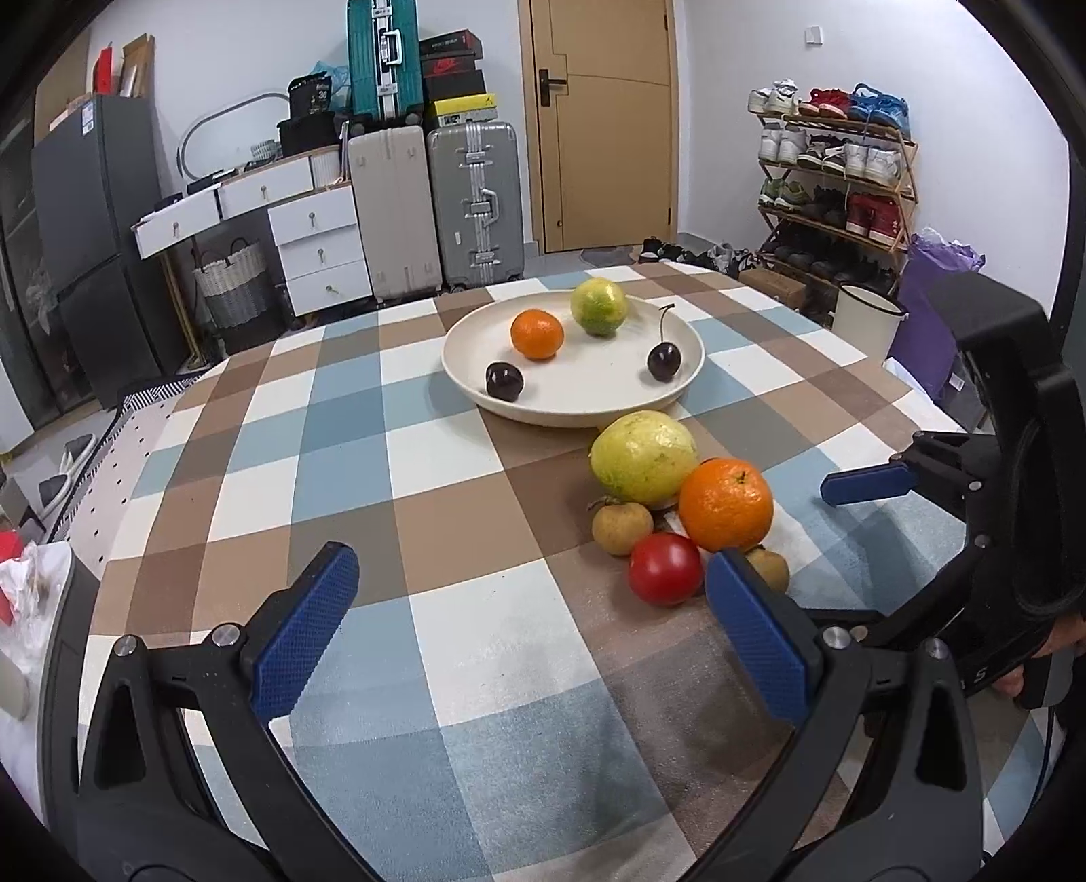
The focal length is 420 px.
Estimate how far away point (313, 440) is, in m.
0.327
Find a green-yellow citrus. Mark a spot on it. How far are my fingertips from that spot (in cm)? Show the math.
Where the fingertips would meet: pixel (530, 535), depth ≈ 13.1 cm
Green-yellow citrus: pixel (600, 308), depth ≈ 40.2 cm
Ahead = object depth − fingertip depth = 40.2 − 13.1 = 27.1 cm
Right of the fingertips ≈ 6.9 cm
Down from the fingertips ≈ -15.2 cm
Distance = √(ahead² + right² + down²) = √(27.1² + 6.9² + (-15.2)²) = 31.8 cm
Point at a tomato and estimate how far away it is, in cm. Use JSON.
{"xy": [664, 567], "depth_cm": 18.6}
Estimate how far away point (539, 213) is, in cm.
242.8
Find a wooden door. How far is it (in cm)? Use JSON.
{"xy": [603, 123], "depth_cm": 214.4}
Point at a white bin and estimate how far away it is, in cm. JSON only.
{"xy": [865, 315], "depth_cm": 111.6}
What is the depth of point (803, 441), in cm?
28.6
